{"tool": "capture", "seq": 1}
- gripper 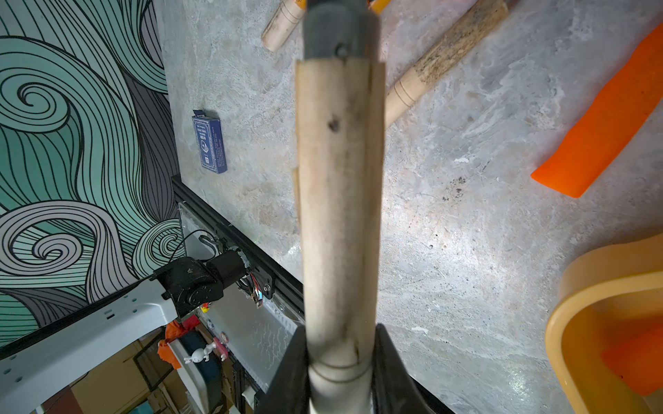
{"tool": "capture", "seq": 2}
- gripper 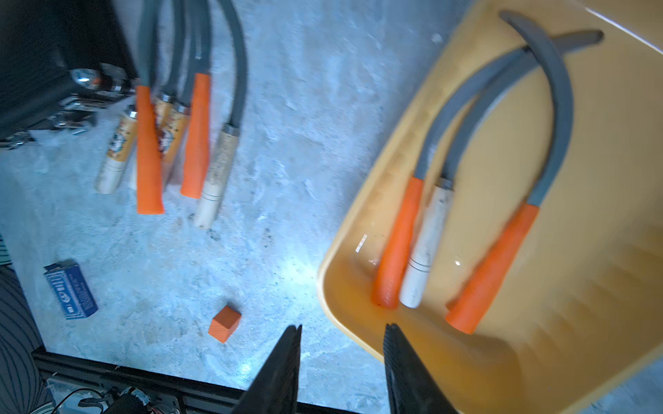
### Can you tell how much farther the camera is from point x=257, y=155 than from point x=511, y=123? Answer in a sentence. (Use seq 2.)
The difference in camera distance, point x=257, y=155 minus point x=511, y=123, is 7.2 centimeters.

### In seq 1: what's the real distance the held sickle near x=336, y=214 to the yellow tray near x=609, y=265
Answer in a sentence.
The distance of the held sickle near x=336, y=214 from the yellow tray near x=609, y=265 is about 18.2 centimeters.

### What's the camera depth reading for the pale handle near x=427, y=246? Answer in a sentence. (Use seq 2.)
As far as I can tell, the pale handle near x=427, y=246 is 23.9 centimeters from the camera.

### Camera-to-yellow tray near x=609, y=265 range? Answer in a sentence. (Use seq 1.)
The depth of the yellow tray near x=609, y=265 is 13.5 centimeters.

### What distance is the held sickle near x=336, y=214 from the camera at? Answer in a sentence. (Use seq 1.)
Along the camera's viewing axis, the held sickle near x=336, y=214 is 5.3 centimeters out.

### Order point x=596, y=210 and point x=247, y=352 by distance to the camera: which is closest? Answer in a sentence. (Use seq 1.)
Looking at point x=596, y=210 and point x=247, y=352, what sits nearer the lens is point x=596, y=210.

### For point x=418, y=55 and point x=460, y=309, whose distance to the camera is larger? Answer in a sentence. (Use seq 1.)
Between point x=418, y=55 and point x=460, y=309, the greater distance from the camera belongs to point x=460, y=309.

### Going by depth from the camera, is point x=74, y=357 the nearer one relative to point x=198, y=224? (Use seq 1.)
Yes.

